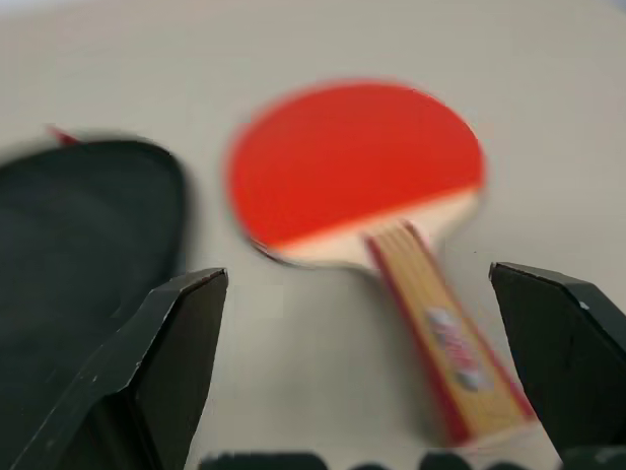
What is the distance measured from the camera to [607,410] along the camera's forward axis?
0.064 meters

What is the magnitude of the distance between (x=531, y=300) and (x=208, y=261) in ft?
0.501

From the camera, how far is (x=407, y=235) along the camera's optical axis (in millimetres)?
187

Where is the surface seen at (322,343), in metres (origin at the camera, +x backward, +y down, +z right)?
(-0.165, 0.045, 0.004)

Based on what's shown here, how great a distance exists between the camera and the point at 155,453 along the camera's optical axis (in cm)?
6.2

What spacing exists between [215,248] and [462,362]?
127 millimetres

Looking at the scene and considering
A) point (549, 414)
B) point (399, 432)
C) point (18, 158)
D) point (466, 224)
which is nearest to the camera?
point (549, 414)

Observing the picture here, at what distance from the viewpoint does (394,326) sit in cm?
16.7

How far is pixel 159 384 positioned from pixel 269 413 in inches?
3.84

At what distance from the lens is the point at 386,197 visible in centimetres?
20.9

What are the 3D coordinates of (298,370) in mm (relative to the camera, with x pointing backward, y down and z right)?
(-160, 54, -6)

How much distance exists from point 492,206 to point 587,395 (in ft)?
0.468

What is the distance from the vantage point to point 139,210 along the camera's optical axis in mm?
227

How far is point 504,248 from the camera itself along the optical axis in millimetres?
181

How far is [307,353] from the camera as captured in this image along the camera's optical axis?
16.3cm

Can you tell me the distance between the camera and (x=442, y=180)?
21.2 cm

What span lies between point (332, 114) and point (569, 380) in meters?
0.214

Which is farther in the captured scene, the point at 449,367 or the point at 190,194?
the point at 190,194

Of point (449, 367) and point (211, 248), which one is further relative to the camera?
point (211, 248)

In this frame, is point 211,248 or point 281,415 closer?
point 281,415

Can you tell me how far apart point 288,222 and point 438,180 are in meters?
0.082

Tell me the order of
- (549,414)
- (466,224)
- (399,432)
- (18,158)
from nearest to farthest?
(549,414) < (399,432) < (466,224) < (18,158)

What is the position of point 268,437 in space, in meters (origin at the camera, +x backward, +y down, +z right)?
(-0.145, 0.074, -0.016)
